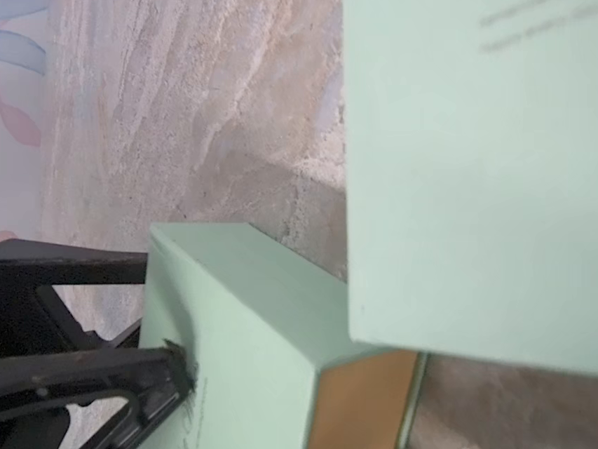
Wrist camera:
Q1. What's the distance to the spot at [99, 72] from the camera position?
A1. roughly 0.345 metres

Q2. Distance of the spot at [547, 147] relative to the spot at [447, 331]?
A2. roughly 0.029 metres

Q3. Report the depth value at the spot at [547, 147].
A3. roughly 0.058 metres

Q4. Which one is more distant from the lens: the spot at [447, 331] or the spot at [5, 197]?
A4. the spot at [5, 197]

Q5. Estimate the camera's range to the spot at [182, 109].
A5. roughly 0.232 metres

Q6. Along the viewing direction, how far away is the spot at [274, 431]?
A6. roughly 0.104 metres

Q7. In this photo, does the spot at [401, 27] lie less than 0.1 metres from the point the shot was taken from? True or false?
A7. true

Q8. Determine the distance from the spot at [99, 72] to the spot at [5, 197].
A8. roughly 0.307 metres

